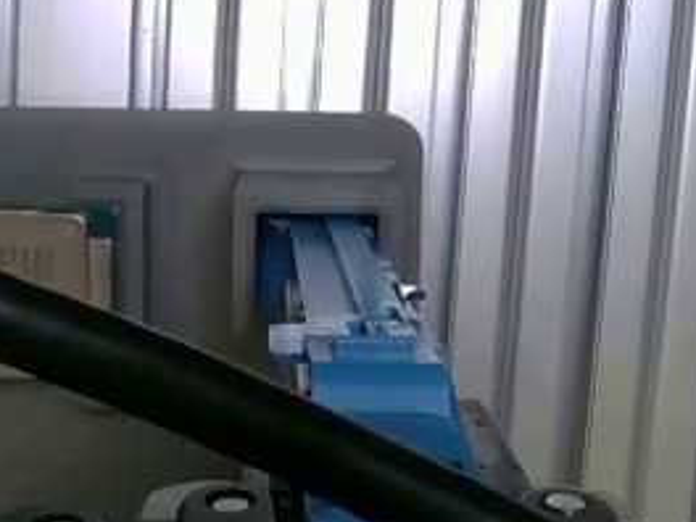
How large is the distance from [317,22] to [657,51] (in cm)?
9.1

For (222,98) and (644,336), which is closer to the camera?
(222,98)

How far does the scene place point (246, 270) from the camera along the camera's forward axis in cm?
23.9

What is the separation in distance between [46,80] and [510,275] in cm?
13.4

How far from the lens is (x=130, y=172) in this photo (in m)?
0.257

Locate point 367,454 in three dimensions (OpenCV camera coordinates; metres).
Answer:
(0.001, 0.016, 0.087)

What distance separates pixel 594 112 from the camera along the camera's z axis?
10.97 inches

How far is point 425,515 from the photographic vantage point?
0.087 meters

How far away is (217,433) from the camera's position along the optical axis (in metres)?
0.084

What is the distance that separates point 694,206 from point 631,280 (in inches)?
1.03

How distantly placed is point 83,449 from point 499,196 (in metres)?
0.129

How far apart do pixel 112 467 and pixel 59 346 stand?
0.678 feet

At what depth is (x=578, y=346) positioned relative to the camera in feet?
0.950

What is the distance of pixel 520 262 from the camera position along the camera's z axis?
284 mm

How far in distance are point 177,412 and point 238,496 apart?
0.131 feet

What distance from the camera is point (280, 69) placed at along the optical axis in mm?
269

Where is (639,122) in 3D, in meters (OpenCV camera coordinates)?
(0.077, -0.037, 0.279)

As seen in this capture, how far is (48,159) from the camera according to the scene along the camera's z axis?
256 millimetres

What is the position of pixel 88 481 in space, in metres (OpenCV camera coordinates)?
(-0.069, 0.058, 0.276)

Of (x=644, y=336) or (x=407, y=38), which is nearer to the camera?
(x=407, y=38)
